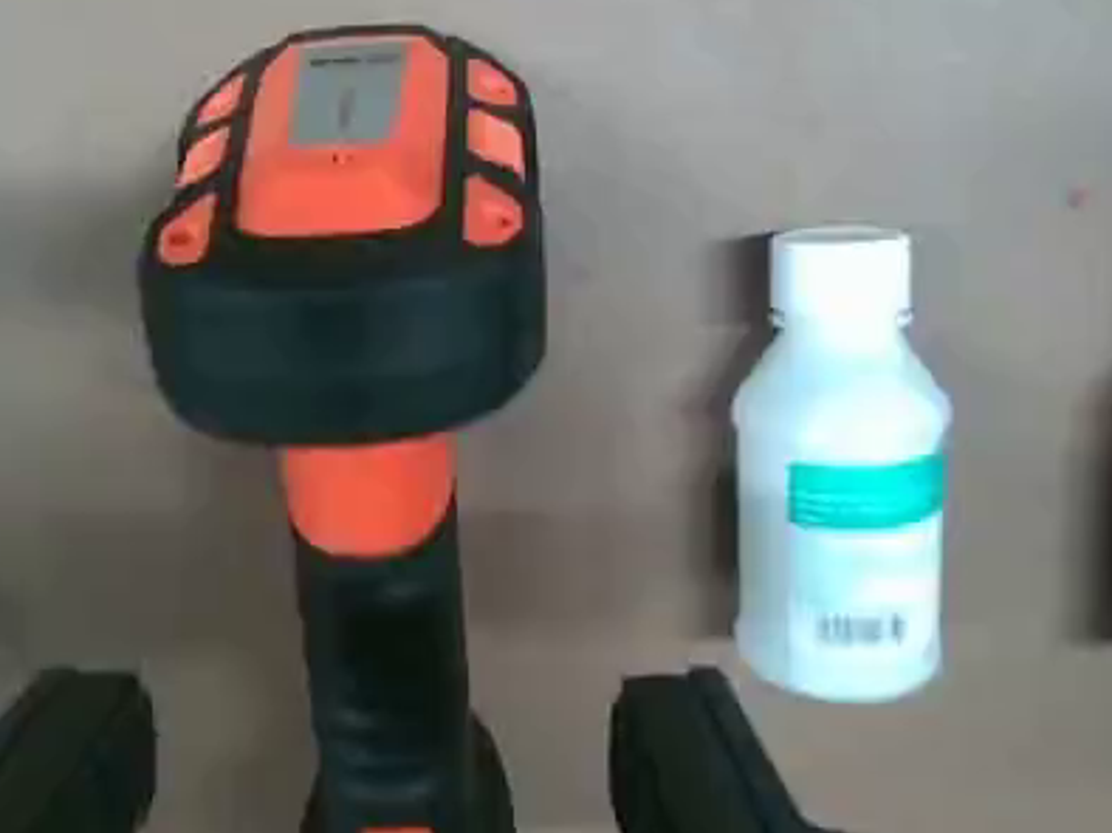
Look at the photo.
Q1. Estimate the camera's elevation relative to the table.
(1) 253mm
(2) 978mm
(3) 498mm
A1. 1

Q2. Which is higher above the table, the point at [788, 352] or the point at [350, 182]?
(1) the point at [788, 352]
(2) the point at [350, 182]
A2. 2

